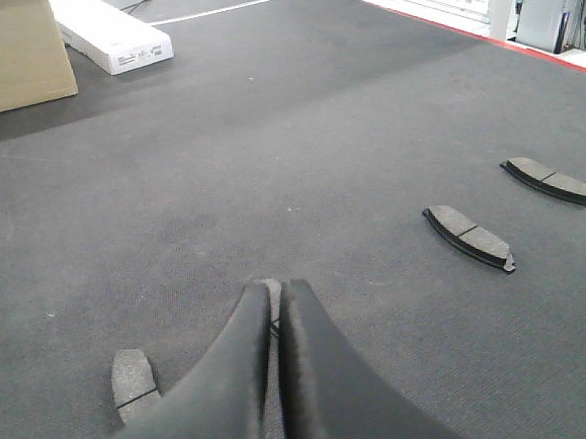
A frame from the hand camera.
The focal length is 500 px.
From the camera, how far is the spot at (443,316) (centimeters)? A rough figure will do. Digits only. 47
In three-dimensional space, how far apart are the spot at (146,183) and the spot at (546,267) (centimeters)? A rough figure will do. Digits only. 48
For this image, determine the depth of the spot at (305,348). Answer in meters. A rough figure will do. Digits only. 0.09
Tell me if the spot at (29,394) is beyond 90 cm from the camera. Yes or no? No
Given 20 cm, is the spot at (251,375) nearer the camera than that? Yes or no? Yes
